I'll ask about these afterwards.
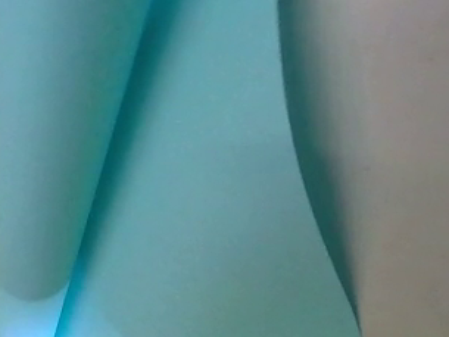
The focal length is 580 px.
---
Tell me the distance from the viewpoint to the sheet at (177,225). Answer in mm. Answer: Somewhere near 82 mm.
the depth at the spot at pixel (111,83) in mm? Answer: About 73 mm.
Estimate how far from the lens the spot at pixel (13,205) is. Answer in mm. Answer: About 87 mm.
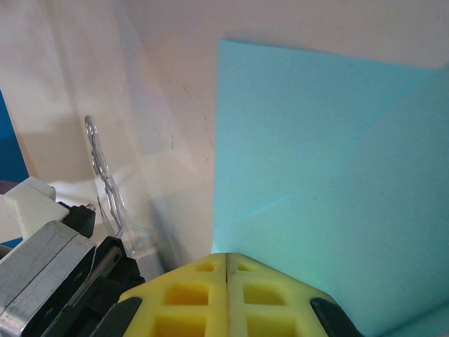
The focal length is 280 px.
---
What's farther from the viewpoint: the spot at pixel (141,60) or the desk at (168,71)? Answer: Looks like the spot at pixel (141,60).
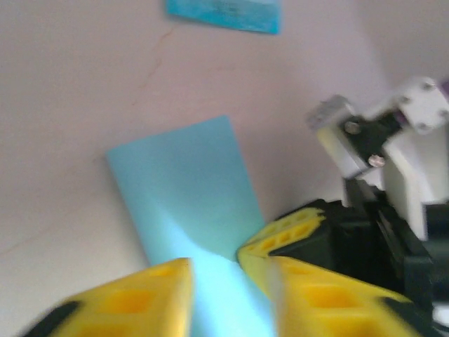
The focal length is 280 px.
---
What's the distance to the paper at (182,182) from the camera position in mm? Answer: The paper at (182,182) sits about 182 mm away.
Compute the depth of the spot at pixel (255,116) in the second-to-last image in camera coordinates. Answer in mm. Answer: Estimated at 75 mm.
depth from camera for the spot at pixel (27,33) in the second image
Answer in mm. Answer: Approximately 556 mm.
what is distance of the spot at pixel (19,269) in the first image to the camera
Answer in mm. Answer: 95 mm.
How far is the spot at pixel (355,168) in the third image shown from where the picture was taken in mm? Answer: Looks like 142 mm.
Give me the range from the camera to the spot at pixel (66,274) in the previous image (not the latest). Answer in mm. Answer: About 120 mm from the camera.
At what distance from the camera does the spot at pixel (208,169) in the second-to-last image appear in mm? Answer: Somewhere near 109 mm.
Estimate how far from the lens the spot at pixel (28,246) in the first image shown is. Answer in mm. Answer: Estimated at 91 mm.
